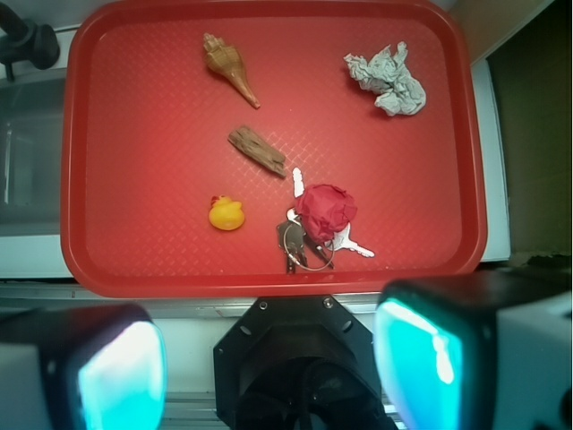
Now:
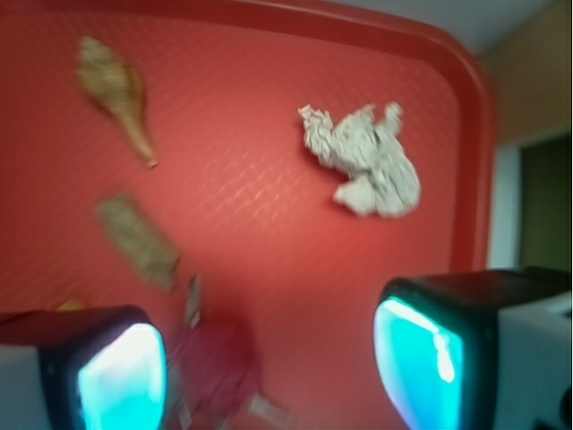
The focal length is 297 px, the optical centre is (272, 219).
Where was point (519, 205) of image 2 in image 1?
[496, 102]
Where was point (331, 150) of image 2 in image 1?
[369, 75]
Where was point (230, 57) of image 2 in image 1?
[292, 35]
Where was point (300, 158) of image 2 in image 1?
[347, 89]
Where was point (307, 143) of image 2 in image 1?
[353, 75]
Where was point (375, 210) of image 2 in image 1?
[400, 108]
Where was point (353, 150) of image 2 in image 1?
[382, 72]
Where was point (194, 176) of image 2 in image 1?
[284, 109]
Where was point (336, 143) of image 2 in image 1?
[371, 70]
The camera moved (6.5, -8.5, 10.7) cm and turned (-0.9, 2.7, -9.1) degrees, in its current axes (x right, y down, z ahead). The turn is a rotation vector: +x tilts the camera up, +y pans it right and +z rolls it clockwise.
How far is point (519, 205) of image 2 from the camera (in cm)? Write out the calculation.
In image 1: (496, 102)
Lens distortion: too large to triangulate
Depth by eye ≈ 21.1 cm
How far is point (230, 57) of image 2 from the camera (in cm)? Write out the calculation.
In image 1: (292, 35)
Lens distortion: small
Corrected for the turn = (292, 35) rotated by (0.9, -2.7, 9.1) degrees = (308, 34)
Parallax in x = 308 − 230 = 78 px
Pixels from centre = 308 − 272 = 36 px
Depth = (focal length × move right − pixels from centre × move ahead) / parallax = (297 × 6.5 − 36 × 10.7) / 78 = (1930.5 − 385.2) / 78 = 1545.3 / 78 = 19.8 cm
